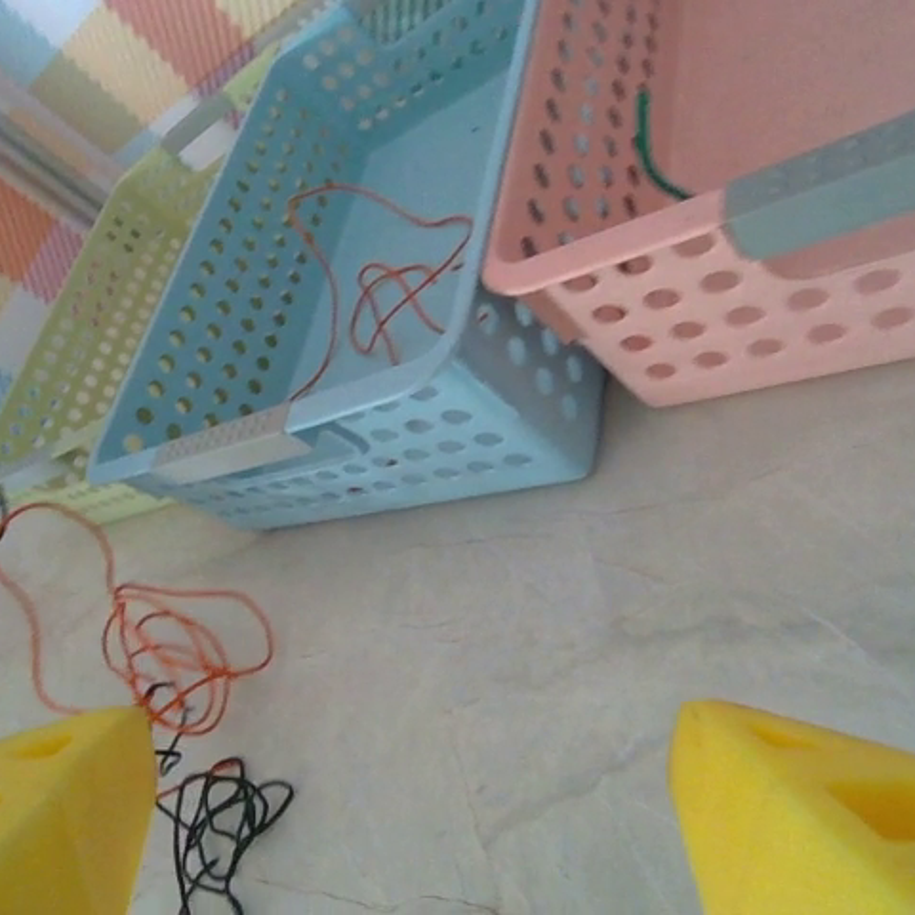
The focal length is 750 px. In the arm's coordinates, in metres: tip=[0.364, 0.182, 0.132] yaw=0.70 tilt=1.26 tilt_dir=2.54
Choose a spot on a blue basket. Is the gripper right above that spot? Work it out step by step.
Blue basket: at (391, 100)
Going straight down, the gripper lands at: (757, 890)
Offset right in the picture ≈ -0.070 m
Offset up in the picture ≈ 0.416 m
Picture right, in the arm's axes = (cos(yaw), sin(yaw)) = (cos(0.70), sin(0.70)) = (0.765, 0.644)
Picture up, in the arm's axes = (-sin(yaw), cos(yaw)) = (-0.644, 0.765)
Move = offset right × picture right + offset up × picture up = -0.070 × (0.765, 0.644) + 0.416 × (-0.644, 0.765) = (-0.321, 0.273) m
Goal = tip + move = (0.364, 0.182) + (-0.321, 0.273) = (0.043, 0.455) m
Distance to move = √((-0.321)² + 0.273²) = 0.421 m
Lined up (within 0.02 m)? 0.421 ≥ 0.02, so no
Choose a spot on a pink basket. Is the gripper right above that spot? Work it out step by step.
Pink basket: at (637, 275)
Going straight down, the gripper lands at: (757, 890)
Offset right in the picture ≈ 0.034 m (measured parallel to the ground, though from here the point appears left of the landing spot)
Offset up in the picture ≈ 0.116 m
Picture right, in the arm's axes = (cos(yaw), sin(yaw)) = (cos(0.70), sin(0.70)) = (0.765, 0.644)
Picture up, in the arm's axes = (-sin(yaw), cos(yaw)) = (-0.644, 0.765)
Move = offset right × picture right + offset up × picture up = 0.034 × (0.765, 0.644) + 0.116 × (-0.644, 0.765) = (-0.049, 0.111) m
Goal = tip + move = (0.364, 0.182) + (-0.049, 0.111) = (0.315, 0.293) m
Distance to move = √((-0.049)² + 0.111²) = 0.121 m
Lined up (within 0.02 m)? 0.121 ≥ 0.02, so no
